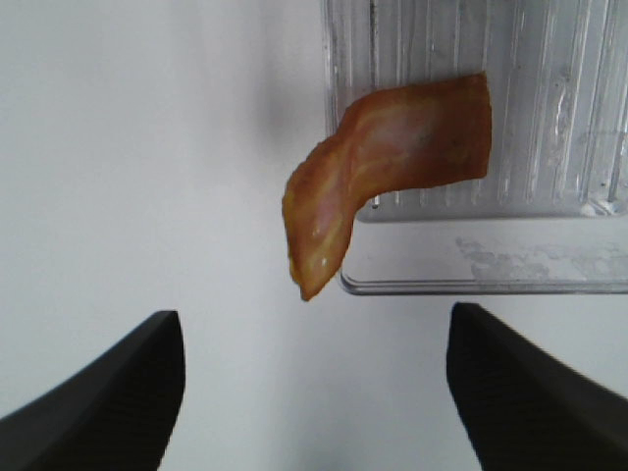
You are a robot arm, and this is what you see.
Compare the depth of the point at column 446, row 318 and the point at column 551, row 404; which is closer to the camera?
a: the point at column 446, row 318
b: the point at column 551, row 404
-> b
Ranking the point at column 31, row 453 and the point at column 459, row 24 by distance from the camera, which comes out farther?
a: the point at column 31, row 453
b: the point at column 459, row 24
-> b
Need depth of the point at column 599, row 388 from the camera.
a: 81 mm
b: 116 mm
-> a
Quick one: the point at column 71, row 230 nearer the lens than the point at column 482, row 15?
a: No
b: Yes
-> a
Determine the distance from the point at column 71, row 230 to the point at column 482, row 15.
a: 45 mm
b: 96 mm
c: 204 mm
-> c
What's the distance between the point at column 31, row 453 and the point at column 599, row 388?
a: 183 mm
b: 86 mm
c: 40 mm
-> b
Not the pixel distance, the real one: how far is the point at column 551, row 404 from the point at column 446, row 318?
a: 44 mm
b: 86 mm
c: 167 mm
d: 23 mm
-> c
